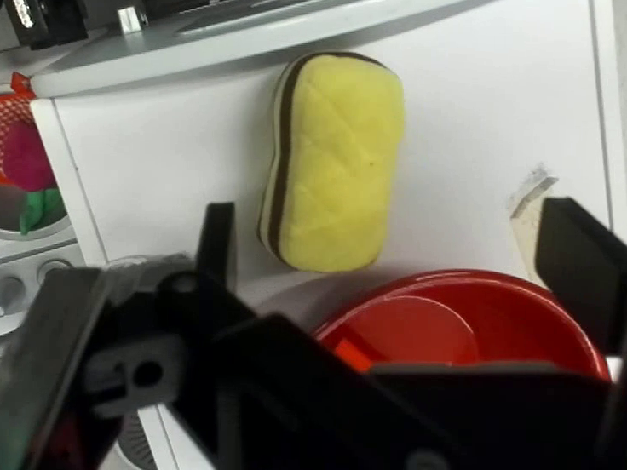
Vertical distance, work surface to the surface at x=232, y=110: 0cm.
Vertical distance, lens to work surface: 27cm.
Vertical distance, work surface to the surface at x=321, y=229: 4cm.
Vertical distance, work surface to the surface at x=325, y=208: 4cm.
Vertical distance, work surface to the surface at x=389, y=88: 4cm.
